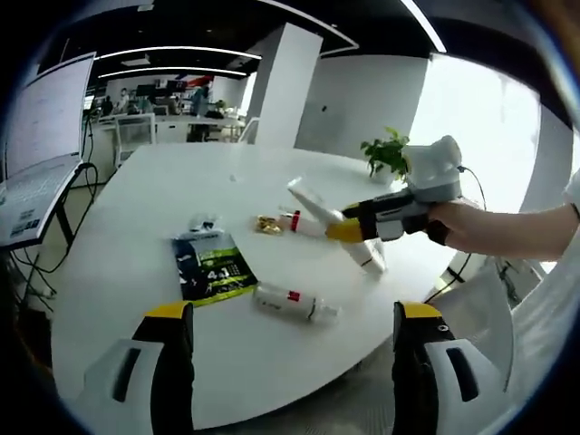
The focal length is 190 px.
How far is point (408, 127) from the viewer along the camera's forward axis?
2092 mm

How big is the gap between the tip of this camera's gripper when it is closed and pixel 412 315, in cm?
8.0

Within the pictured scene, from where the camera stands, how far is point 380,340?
22.4cm

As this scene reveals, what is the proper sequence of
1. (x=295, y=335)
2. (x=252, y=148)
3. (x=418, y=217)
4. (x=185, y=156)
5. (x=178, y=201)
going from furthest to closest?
(x=252, y=148)
(x=185, y=156)
(x=178, y=201)
(x=295, y=335)
(x=418, y=217)

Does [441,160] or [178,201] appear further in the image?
[178,201]

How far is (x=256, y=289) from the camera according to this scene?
0.243m

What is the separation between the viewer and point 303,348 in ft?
0.662

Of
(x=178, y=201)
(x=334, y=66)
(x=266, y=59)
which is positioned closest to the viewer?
(x=178, y=201)

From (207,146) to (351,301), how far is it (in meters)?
1.010

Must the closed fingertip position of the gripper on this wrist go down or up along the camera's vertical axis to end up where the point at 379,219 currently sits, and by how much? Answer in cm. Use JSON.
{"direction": "up", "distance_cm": 4.8}

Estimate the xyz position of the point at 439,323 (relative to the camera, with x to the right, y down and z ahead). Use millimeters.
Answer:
(76, 55, 68)

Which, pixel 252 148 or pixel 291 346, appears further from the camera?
pixel 252 148

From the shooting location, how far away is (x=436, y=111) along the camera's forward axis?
1711 millimetres

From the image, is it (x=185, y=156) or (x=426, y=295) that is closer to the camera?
(x=426, y=295)

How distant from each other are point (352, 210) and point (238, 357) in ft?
0.823

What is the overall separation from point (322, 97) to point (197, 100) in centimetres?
254.9

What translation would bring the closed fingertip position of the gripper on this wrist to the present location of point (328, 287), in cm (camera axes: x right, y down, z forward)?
(6.0, 6.6, 17.9)

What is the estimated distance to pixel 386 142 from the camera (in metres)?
0.982

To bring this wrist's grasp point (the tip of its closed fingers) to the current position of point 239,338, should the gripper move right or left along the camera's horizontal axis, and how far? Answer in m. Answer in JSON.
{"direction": "left", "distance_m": 0.064}

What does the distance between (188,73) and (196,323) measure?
6.644m

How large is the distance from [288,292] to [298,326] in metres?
0.051

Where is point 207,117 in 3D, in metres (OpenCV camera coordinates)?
(-1.438, -1.658, 2.631)

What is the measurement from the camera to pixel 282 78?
235.9 centimetres

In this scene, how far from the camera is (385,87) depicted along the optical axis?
7.162ft

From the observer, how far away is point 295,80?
2.466m

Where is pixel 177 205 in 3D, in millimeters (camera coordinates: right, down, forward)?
(-280, -30, 399)

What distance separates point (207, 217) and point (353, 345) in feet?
1.206
